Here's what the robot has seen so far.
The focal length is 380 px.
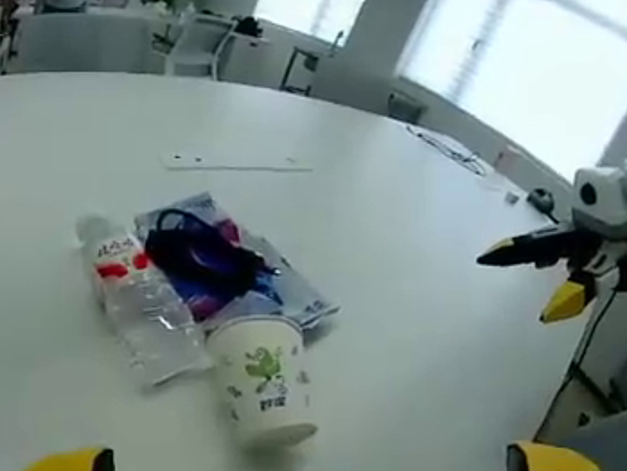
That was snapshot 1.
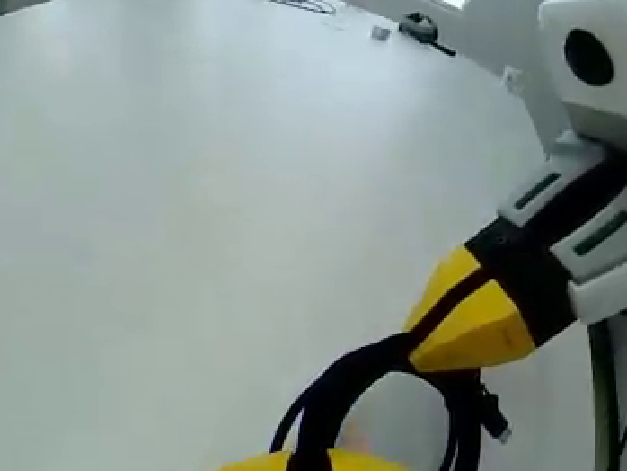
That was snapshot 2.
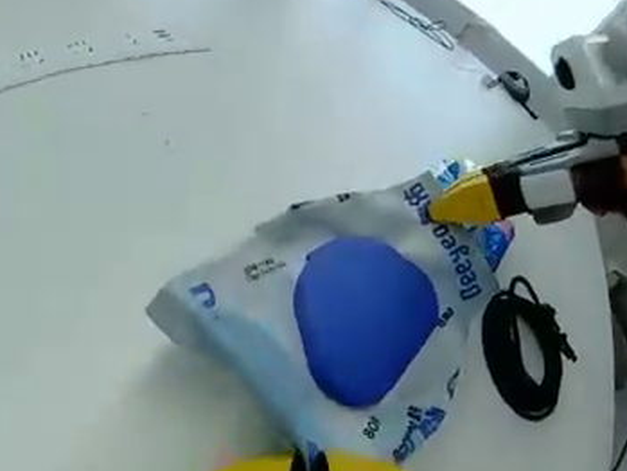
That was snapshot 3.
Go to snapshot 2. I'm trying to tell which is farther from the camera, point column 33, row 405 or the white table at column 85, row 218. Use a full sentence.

Of point column 33, row 405 and the white table at column 85, row 218, the more distant from the viewpoint is the white table at column 85, row 218.

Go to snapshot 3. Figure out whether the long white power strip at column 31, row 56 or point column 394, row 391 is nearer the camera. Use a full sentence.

When point column 394, row 391 and the long white power strip at column 31, row 56 are compared by distance to the camera, the closer is point column 394, row 391.

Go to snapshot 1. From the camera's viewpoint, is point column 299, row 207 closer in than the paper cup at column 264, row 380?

No

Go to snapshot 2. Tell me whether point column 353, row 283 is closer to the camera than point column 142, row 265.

No

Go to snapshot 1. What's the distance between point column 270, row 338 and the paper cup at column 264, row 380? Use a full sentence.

The vector from point column 270, row 338 to the paper cup at column 264, row 380 has a length of 3.2 centimeters.

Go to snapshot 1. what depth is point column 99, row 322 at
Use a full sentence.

The image puts point column 99, row 322 at a depth of 27.0 centimeters.

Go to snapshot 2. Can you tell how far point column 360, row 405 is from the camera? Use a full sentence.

Measured from the camera, point column 360, row 405 is 18.1 centimeters away.

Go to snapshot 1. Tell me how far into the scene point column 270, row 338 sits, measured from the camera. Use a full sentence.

From the lens, point column 270, row 338 is about 24.9 centimeters away.

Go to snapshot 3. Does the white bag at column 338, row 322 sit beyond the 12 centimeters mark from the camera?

Yes

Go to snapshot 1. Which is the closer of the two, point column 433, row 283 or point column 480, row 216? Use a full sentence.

Of the two, point column 433, row 283 and point column 480, row 216, the one nearest the camera is point column 433, row 283.

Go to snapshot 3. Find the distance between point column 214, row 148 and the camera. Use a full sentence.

Judging by eye, point column 214, row 148 is 22.8 centimeters from the camera.

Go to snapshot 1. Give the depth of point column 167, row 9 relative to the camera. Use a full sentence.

The distance from the camera to point column 167, row 9 comes out to 278.3 centimeters.

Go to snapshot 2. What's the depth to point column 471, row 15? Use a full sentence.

Point column 471, row 15 is at a depth of 161.7 centimeters.

